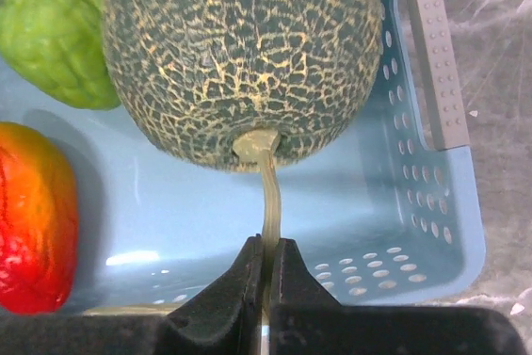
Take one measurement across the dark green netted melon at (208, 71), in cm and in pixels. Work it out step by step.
True size ≈ 9.9 cm
Edge pixels: (109, 71), (376, 71)
Size in the image = 376 − 109 = 267 px
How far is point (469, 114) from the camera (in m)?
0.260
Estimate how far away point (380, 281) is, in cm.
21.0
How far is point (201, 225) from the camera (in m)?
0.266
